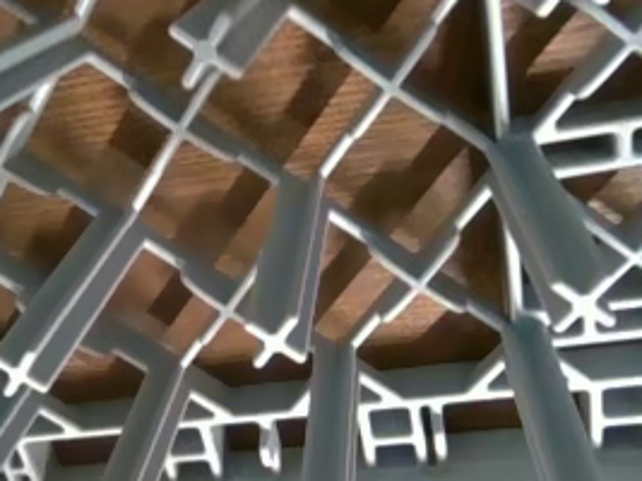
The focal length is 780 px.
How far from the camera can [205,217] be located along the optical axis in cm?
23.6

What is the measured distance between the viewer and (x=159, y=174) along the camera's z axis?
21.3cm

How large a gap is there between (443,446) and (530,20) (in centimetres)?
12.6

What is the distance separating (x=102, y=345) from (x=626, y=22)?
0.544 feet

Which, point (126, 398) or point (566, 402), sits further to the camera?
point (126, 398)

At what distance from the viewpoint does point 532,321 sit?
0.22m

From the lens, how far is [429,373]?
0.25 meters

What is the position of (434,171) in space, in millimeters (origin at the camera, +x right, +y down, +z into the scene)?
(30, -19, 227)

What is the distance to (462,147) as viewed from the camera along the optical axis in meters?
0.22

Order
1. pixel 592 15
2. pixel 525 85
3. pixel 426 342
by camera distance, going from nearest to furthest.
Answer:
pixel 592 15 < pixel 525 85 < pixel 426 342

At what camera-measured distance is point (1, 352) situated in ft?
0.49

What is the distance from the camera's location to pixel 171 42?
214mm

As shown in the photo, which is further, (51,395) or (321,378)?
(51,395)

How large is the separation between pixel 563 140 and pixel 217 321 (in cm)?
10.6

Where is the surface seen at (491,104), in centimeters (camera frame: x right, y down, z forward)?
(4.1, -3.3, 20.4)

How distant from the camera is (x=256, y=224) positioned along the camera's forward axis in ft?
0.77

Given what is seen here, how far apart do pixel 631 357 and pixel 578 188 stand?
0.05 metres

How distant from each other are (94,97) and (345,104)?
0.07 m

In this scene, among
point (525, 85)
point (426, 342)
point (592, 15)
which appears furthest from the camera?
point (426, 342)

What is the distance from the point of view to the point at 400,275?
21.2 cm

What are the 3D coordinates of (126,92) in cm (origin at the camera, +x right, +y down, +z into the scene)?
(-5.5, -4.2, 21.9)

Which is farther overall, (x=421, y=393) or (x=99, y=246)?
(x=421, y=393)

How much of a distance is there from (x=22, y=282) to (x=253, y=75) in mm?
93
